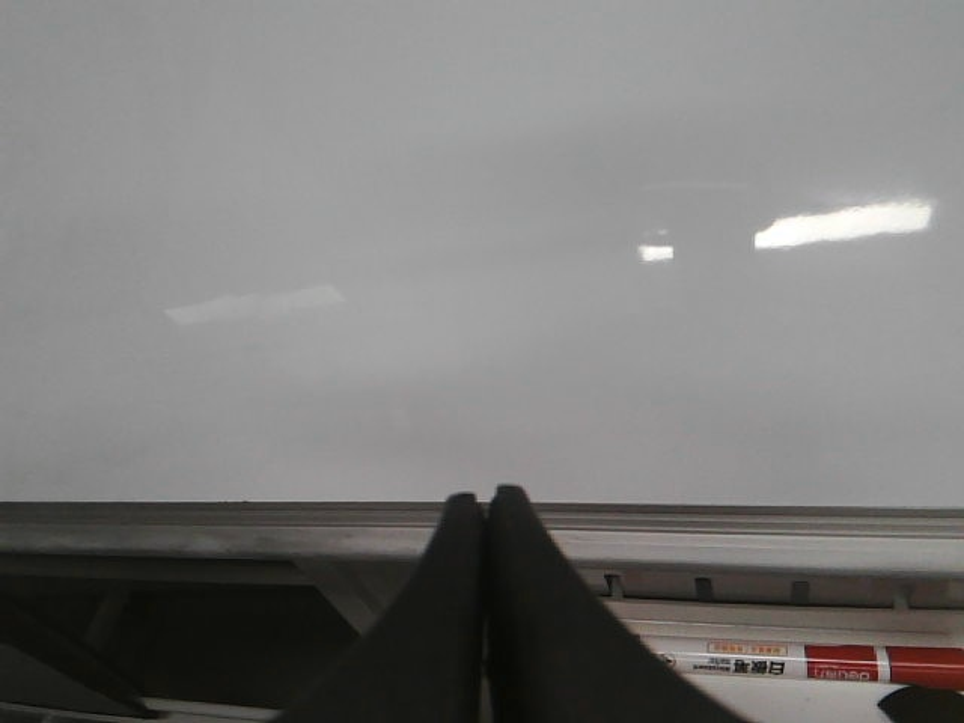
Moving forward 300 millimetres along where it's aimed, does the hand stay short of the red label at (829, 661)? no
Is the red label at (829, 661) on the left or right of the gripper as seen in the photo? right
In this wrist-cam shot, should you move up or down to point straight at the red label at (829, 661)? down
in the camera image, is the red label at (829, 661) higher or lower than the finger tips lower
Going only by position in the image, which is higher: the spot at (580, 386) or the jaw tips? the spot at (580, 386)
